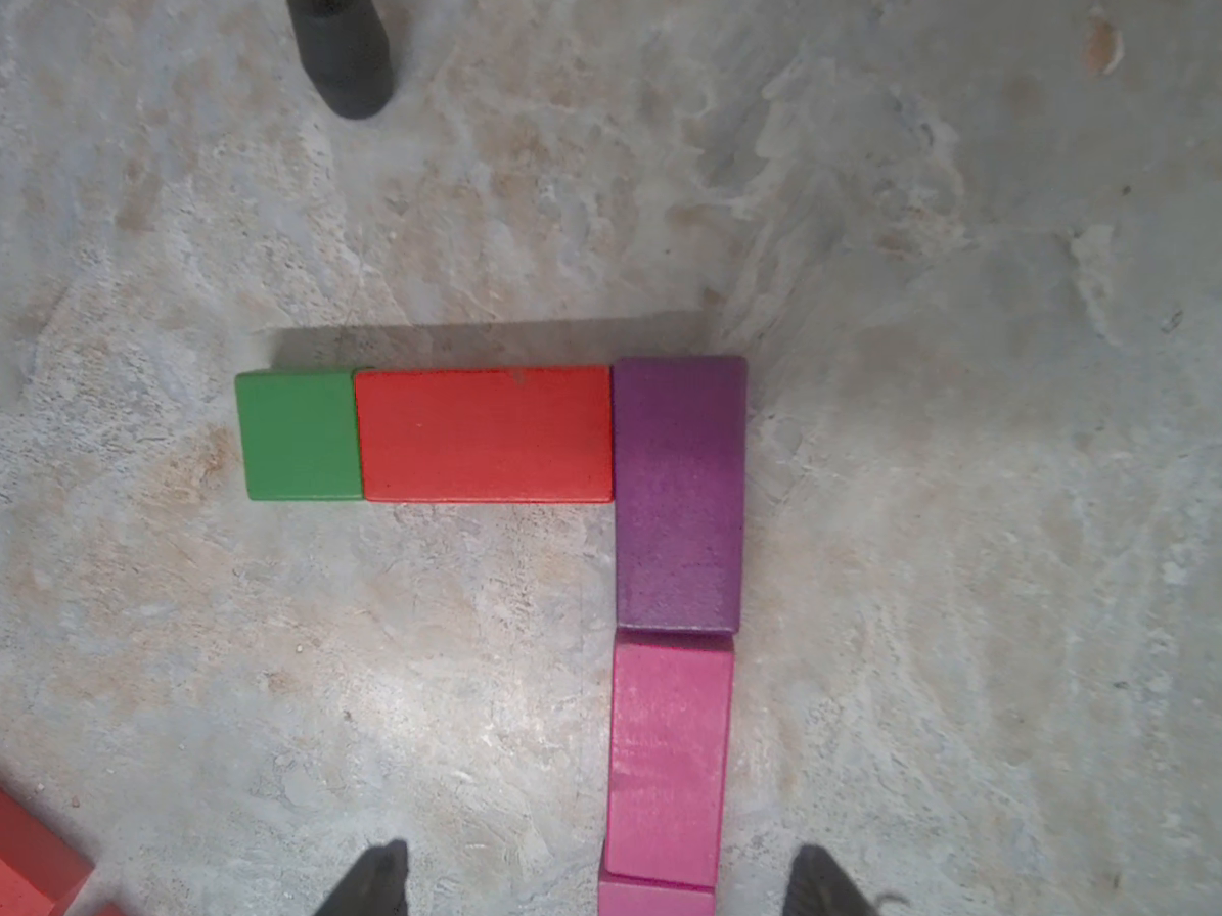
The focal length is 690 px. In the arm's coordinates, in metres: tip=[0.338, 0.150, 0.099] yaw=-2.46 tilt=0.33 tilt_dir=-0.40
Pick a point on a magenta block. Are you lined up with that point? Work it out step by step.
Magenta block: at (670, 670)
Spot straight below the gripper: (646, 645)
Gap right in the picture ≈ 0.006 m
Gap up in the picture ≈ -0.006 m
Picture right, in the arm's axes = (cos(yaw), sin(yaw)) = (cos(-2.46), sin(-2.46)) = (-0.777, -0.630)
Picture up, in the arm's axes = (-sin(yaw), cos(yaw)) = (0.630, -0.777)
Move = gap right × picture right + gap up × picture up = 0.006 × (-0.777, -0.630) + (-0.006) × (0.630, -0.777) = (-0.008, 0.001) m
Goal = tip + move = (0.338, 0.150) + (-0.008, 0.001) = (0.330, 0.151) m
Length of the move = √((-0.008)² + 0.001²) = 0.008 m
Lined up (within 0.02 m)? 0.008 < 0.02, so yes
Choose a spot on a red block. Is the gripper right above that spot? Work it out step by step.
Red block: at (466, 436)
Spot straight below the gripper: (646, 645)
Gap right in the picture ≈ -0.043 m
Gap up in the picture ≈ 0.047 m
Picture right, in the arm's axes = (cos(yaw), sin(yaw)) = (cos(-2.46), sin(-2.46)) = (-0.777, -0.630)
Picture up, in the arm's axes = (-sin(yaw), cos(yaw)) = (0.630, -0.777)
Move = gap right × picture right + gap up × picture up = -0.043 × (-0.777, -0.630) + 0.047 × (0.630, -0.777) = (0.063, -0.009) m
Goal = tip + move = (0.338, 0.150) + (0.063, -0.009) = (0.401, 0.141) m
Length of the move = √(0.063² + (-0.009)²) = 0.064 m
Lined up (within 0.02 m)? 0.064 ≥ 0.02, so no
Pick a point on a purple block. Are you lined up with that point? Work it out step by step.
Purple block: at (677, 398)
Spot straight below the gripper: (646, 645)
Gap right in the picture ≈ 0.006 m
Gap up in the picture ≈ 0.055 m
Picture right, in the arm's axes = (cos(yaw), sin(yaw)) = (cos(-2.46), sin(-2.46)) = (-0.777, -0.630)
Picture up, in the arm's axes = (-sin(yaw), cos(yaw)) = (0.630, -0.777)
Move = gap right × picture right + gap up × picture up = 0.006 × (-0.777, -0.630) + 0.055 × (0.630, -0.777) = (0.030, -0.047) m
Goal = tip + move = (0.338, 0.150) + (0.030, -0.047) = (0.368, 0.103) m
Length of the move = √(0.030² + (-0.047)²) = 0.056 m
Lined up (within 0.02 m)? 0.056 ≥ 0.02, so no
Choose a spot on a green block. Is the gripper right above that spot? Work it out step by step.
Green block: at (296, 410)
Spot straight below the gripper: (646, 645)
Gap right in the picture ≈ -0.086 m
Gap up in the picture ≈ 0.052 m
Picture right, in the arm's axes = (cos(yaw), sin(yaw)) = (cos(-2.46), sin(-2.46)) = (-0.777, -0.630)
Picture up, in the arm's axes = (-sin(yaw), cos(yaw)) = (0.630, -0.777)
Move = gap right × picture right + gap up × picture up = -0.086 × (-0.777, -0.630) + 0.052 × (0.630, -0.777) = (0.100, 0.014) m
Goal = tip + move = (0.338, 0.150) + (0.100, 0.014) = (0.438, 0.164) m
Length of the move = √(0.100² + 0.014²) = 0.101 m
Lined up (within 0.02 m)? 0.101 ≥ 0.02, so no
